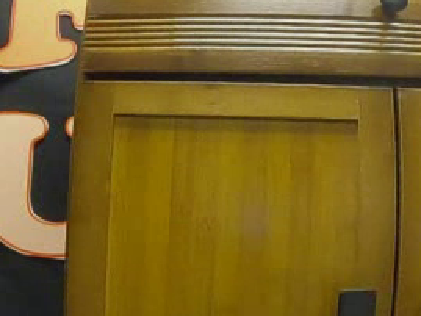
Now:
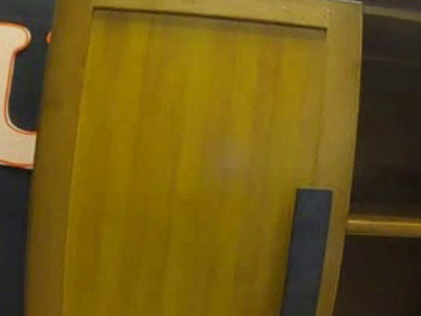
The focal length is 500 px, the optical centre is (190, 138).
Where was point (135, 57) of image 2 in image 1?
[161, 165]
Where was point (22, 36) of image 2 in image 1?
[40, 126]
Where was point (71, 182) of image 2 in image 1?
[105, 296]
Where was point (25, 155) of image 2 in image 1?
[53, 247]
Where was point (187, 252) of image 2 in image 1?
out of view
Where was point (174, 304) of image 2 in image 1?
out of view
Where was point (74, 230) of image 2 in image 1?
out of view
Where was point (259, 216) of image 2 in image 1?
out of view
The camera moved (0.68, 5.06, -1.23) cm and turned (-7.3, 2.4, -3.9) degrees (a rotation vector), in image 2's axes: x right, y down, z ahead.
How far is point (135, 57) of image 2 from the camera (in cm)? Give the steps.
Match in image 1: (161, 165)
Lens distortion: too large to triangulate
Estimated depth ≈ 43.8 cm
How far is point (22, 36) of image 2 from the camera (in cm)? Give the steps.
Match in image 1: (40, 126)
Lens distortion: too large to triangulate
Estimated depth ≈ 93.0 cm
